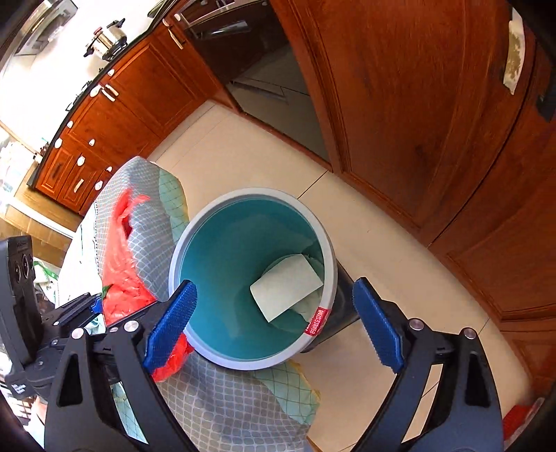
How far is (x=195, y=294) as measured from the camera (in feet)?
0.359

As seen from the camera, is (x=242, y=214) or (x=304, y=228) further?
(x=242, y=214)

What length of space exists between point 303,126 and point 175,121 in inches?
41.89

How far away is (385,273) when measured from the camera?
558 mm

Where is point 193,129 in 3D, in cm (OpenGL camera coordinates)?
(-54.4, 62.9, -125.6)

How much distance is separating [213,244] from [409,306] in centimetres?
55.1

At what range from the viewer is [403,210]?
463 mm

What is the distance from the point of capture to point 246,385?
8.31 inches

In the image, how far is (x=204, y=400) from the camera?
0.506ft

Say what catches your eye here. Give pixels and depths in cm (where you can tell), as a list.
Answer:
- red bag [122, 250]
- white paper towel [288, 285]: 41.1 cm
- bin [250, 193]: 28.5 cm

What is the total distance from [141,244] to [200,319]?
5.71 inches

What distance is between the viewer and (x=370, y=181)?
0.506 m

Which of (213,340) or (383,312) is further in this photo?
(213,340)

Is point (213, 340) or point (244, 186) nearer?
point (213, 340)

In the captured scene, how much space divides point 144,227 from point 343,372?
2.065 ft

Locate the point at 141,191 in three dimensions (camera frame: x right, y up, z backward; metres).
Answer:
(-0.296, 0.073, -0.405)

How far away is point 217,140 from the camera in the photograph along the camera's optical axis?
1101mm

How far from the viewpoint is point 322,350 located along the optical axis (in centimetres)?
54.3
